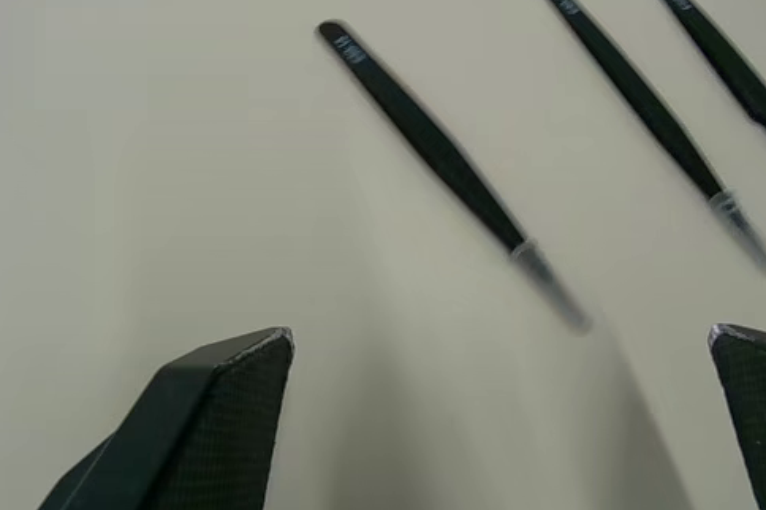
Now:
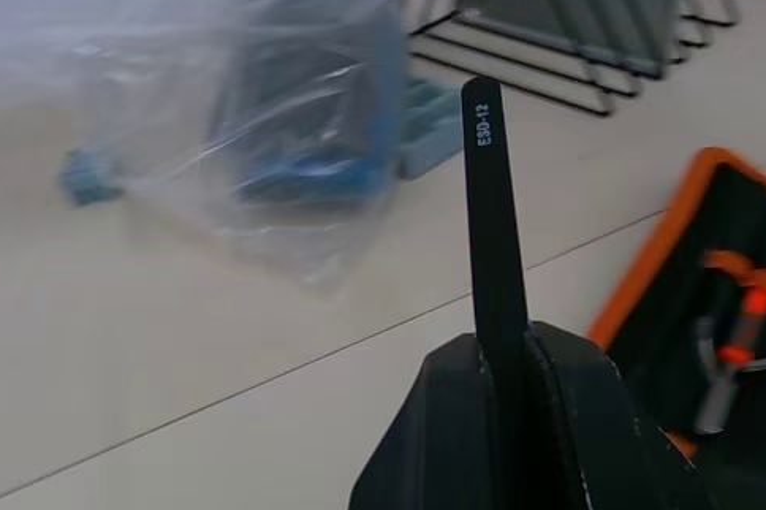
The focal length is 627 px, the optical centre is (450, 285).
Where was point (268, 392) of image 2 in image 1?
out of view
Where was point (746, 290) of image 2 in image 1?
out of view
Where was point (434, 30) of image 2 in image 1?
out of view
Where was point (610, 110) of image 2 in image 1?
out of view
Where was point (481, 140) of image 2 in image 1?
moved
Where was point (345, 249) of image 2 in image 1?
out of view
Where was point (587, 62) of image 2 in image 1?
out of view
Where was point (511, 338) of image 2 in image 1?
on the gripper
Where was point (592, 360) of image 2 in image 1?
on the gripper
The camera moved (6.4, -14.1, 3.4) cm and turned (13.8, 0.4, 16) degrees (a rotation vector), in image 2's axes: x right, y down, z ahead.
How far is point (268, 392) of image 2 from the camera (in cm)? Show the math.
Same point in image 1: out of view, so can't triangulate
Depth by eye ≈ 25.8 cm
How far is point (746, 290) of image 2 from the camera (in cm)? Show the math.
Same point in image 1: out of view, so can't triangulate
Depth by eye ≈ 24.8 cm
